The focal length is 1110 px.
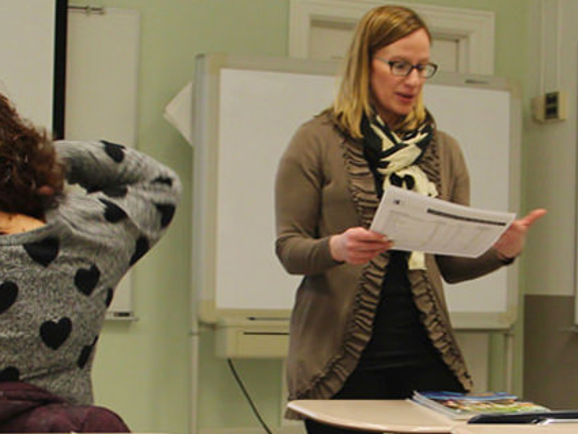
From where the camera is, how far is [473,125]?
4901mm

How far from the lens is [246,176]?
4.48m

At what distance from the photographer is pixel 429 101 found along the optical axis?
15.8ft

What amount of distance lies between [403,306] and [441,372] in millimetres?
168

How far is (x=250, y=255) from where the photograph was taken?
445 cm

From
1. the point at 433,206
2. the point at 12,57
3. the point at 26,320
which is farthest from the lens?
the point at 12,57

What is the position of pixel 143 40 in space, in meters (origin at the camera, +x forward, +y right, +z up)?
(4.65, -0.61, 0.74)

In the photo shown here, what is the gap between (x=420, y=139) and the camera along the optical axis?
243cm

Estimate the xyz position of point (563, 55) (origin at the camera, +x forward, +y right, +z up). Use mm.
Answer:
(5131, 1267, 747)

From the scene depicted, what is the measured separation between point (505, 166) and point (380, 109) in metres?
2.59

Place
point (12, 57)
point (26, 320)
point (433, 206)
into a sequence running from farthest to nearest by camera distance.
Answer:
1. point (12, 57)
2. point (433, 206)
3. point (26, 320)

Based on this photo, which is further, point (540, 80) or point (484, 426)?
point (540, 80)

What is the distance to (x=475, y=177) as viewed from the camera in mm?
4874

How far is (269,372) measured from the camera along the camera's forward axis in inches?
187

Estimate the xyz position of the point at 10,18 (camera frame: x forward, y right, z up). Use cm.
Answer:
(433, -108, 77)

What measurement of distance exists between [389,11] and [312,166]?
388 mm

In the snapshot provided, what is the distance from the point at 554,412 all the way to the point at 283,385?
2.68 meters

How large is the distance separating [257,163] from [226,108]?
257 millimetres

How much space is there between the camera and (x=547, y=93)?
5.19 m

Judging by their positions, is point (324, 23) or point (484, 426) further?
point (324, 23)

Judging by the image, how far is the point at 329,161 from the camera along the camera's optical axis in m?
2.40

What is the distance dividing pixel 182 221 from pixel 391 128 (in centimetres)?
231

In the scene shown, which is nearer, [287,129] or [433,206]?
[433,206]
